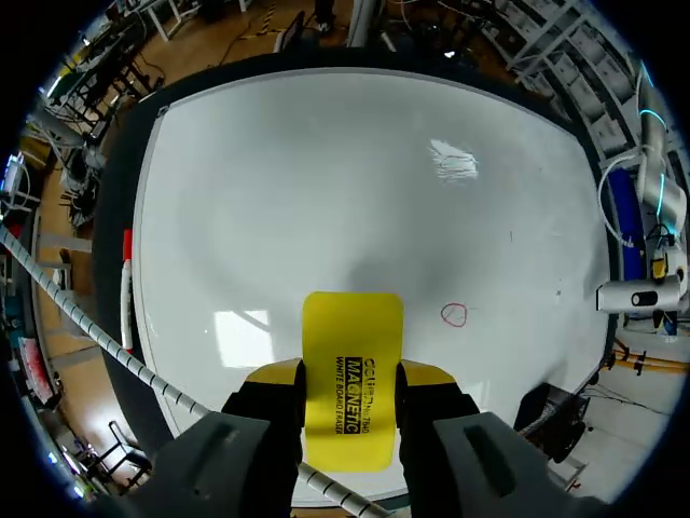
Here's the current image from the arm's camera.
**Question:** What's the distance from my viewpoint to pixel 333,135 in inches?
**Answer:** ~8.2 in

**Question:** Find the eraser and give the pixel. Write "absent" for anything that's not in the picture.
**Answer:** 349,350

**Question:** Distance between pixel 439,254 and pixel 481,110 please
Answer in inches.
**Answer:** ~9.4 in

